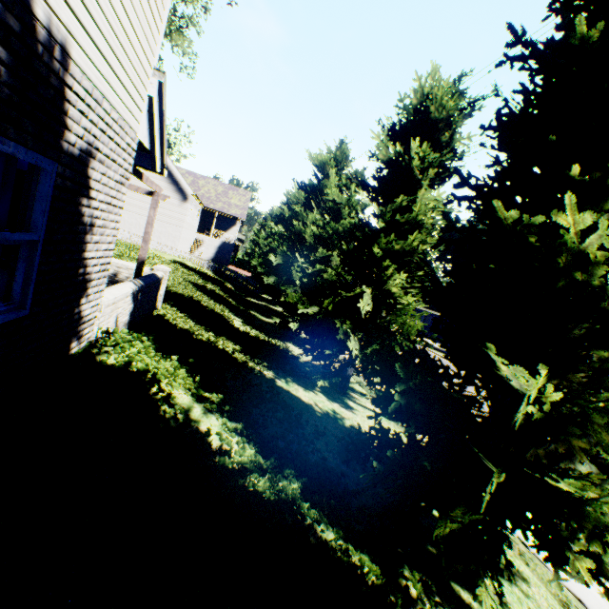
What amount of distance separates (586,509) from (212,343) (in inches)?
347

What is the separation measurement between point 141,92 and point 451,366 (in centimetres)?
2354

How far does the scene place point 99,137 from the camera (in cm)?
371

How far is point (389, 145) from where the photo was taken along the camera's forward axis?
29.7 ft

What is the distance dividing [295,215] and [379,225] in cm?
1096

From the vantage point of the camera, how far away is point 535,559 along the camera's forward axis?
17.5 feet

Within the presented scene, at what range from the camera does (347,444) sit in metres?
5.59

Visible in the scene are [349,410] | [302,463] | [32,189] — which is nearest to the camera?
[32,189]

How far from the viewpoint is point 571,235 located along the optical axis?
3.27 meters

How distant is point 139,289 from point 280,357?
589 cm

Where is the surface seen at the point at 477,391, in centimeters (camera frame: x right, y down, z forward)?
(281, 142, 496)

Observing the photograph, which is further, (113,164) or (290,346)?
(290,346)

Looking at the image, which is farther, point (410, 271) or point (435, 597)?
point (410, 271)

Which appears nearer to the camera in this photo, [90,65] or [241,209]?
[90,65]

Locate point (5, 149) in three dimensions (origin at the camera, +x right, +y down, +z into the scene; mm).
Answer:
(-2332, -1205, 2373)

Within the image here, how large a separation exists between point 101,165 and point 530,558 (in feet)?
30.1

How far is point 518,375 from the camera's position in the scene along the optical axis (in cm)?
337

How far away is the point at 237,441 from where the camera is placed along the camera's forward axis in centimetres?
458

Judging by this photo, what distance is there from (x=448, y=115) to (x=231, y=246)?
34164 mm

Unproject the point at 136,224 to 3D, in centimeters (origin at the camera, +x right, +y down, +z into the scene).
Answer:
(-1544, -739, 2798)

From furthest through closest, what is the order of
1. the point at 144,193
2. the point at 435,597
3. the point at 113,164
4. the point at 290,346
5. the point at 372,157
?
the point at 290,346, the point at 372,157, the point at 144,193, the point at 113,164, the point at 435,597

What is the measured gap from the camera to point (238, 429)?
497 cm

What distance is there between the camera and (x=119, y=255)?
1791 cm
